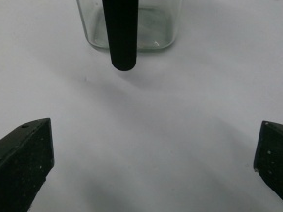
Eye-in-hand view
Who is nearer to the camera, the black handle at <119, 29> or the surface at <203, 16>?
The black handle at <119, 29>
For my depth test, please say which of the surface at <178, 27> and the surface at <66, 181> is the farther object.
The surface at <178, 27>
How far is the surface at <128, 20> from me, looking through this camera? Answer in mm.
110 mm
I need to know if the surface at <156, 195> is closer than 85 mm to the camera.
Nope
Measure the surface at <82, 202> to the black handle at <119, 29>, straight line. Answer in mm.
93 mm
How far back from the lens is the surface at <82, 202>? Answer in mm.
109 mm
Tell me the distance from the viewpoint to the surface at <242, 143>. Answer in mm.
127 mm
